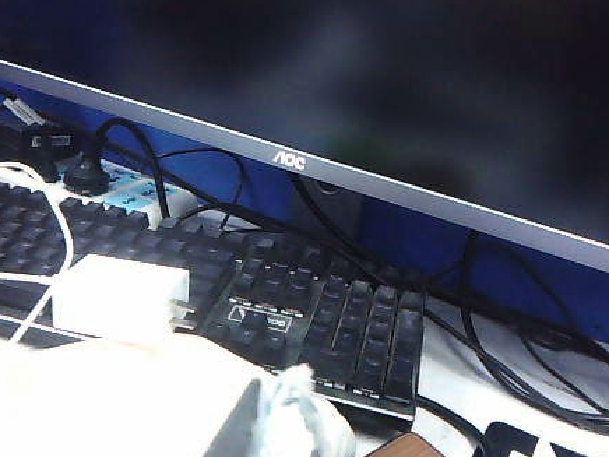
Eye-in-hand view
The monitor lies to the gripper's right.
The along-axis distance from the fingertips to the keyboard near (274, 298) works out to 10.3 in.
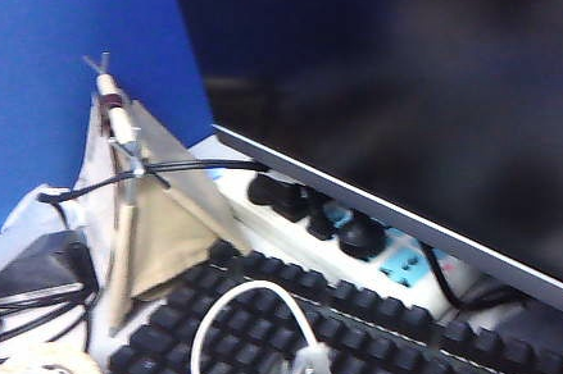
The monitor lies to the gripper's right.
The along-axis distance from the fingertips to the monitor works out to 6.0 in.
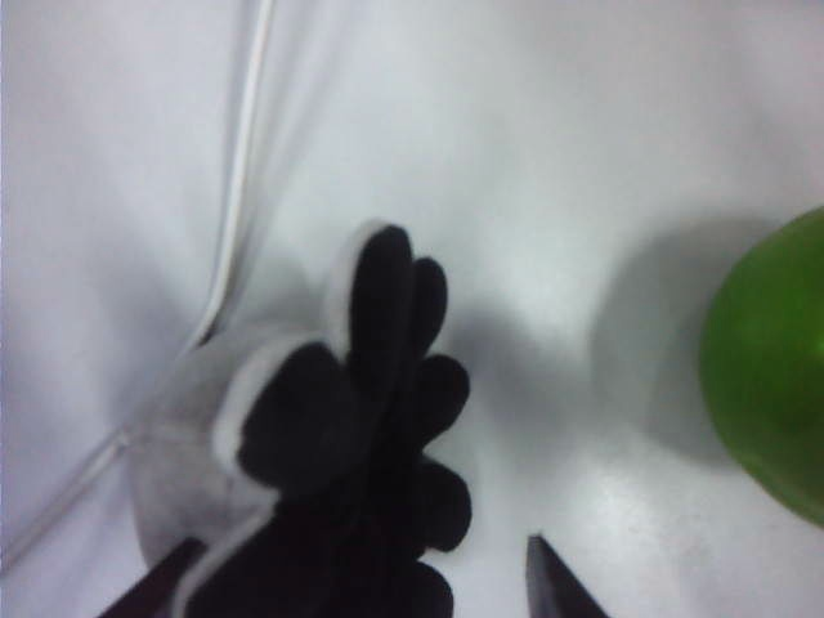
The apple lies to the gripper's right.
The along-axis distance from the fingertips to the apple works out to 1.5 in.
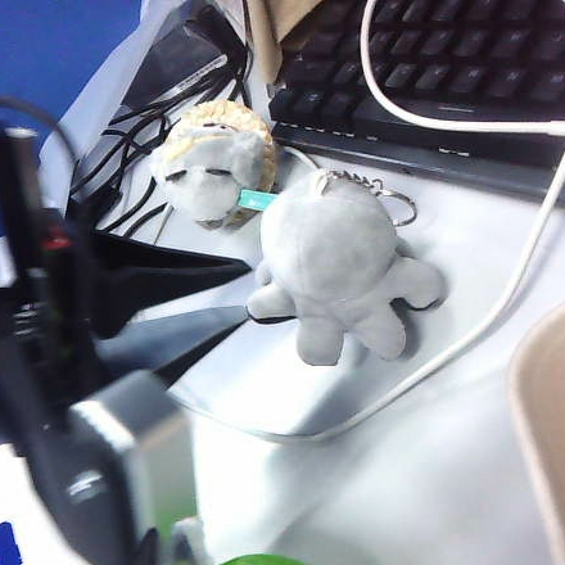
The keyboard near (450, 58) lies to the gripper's right.
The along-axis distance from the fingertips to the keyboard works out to 9.2 in.
